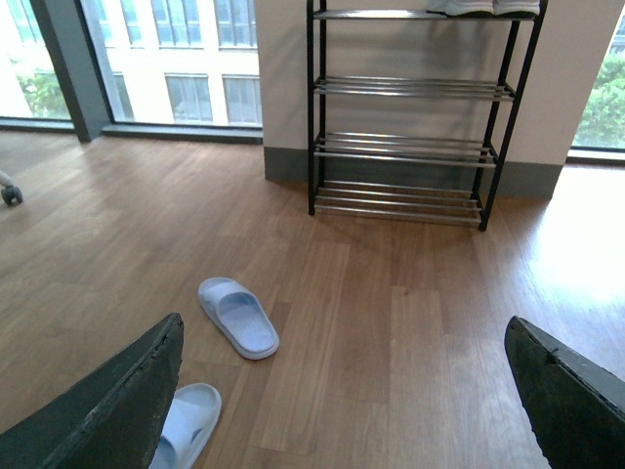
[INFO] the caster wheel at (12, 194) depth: 122.0 cm
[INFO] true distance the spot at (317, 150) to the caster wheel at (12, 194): 97.8 cm
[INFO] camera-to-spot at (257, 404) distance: 65.0 cm
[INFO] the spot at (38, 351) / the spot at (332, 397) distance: 56.9 cm
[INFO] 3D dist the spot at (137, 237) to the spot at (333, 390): 69.7 cm
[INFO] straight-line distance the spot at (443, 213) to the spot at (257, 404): 81.0 cm
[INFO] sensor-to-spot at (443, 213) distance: 118.6 cm
